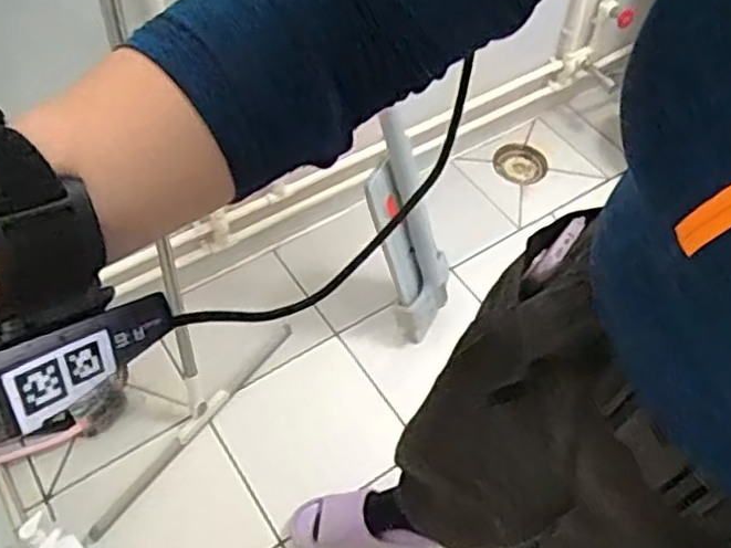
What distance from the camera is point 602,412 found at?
407 millimetres

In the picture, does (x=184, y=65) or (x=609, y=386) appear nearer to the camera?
(x=184, y=65)

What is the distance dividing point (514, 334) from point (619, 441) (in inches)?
6.56

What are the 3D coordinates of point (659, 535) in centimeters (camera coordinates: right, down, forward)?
(16.3, 14.5, 39.6)

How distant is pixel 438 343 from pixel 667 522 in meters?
1.183

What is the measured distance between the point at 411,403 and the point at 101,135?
51.92 inches

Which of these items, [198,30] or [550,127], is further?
[550,127]

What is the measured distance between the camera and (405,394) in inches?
60.02

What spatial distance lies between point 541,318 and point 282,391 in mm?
1014

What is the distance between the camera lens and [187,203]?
0.292 m

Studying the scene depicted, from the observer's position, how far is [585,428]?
16.65 inches

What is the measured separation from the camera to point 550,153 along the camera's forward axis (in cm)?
186.8

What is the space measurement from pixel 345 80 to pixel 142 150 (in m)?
0.093

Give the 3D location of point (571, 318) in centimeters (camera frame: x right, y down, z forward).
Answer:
(13.2, 2.9, 45.6)

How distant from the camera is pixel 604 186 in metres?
1.712

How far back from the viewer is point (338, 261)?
1.493 meters

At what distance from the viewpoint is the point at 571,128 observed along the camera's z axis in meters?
1.934

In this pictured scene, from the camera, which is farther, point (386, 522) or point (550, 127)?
point (550, 127)

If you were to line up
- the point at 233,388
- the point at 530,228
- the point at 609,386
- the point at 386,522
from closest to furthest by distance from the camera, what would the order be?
the point at 609,386 → the point at 386,522 → the point at 233,388 → the point at 530,228

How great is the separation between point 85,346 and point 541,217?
5.102 feet

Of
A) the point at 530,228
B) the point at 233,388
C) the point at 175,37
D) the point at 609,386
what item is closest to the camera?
the point at 175,37

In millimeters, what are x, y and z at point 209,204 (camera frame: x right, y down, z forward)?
(-65, -29, 304)

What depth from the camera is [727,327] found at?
0.237m
